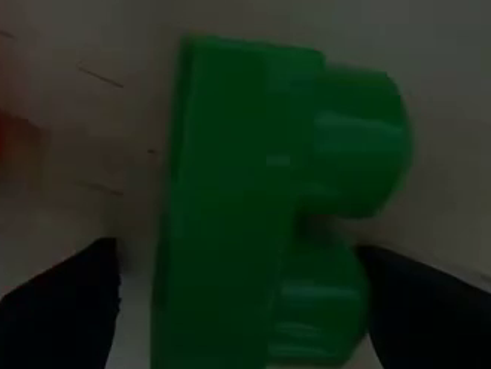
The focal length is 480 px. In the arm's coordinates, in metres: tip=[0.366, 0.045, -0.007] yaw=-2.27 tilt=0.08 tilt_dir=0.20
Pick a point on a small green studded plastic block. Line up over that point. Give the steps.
Small green studded plastic block: at (270, 216)
Going straight down, the gripper lands at: (245, 258)
Offset right in the picture ≈ 0.002 m
Offset up in the picture ≈ 0.020 m
Picture right, in the arm's axes = (cos(yaw), sin(yaw)) = (cos(-2.27), sin(-2.27)) = (-0.644, -0.765)
Picture up, in the arm's axes = (-sin(yaw), cos(yaw)) = (0.765, -0.644)
Move = offset right × picture right + offset up × picture up = 0.002 × (-0.644, -0.765) + 0.020 × (0.765, -0.644) = (0.014, -0.014) m
Goal = tip + move = (0.366, 0.045) + (0.014, -0.014) = (0.380, 0.031) m
Distance to move = √(0.014² + (-0.014)²) = 0.01980 m
Lined up before the move (within 0.02 m)? 0.01980 < 0.02, so yes
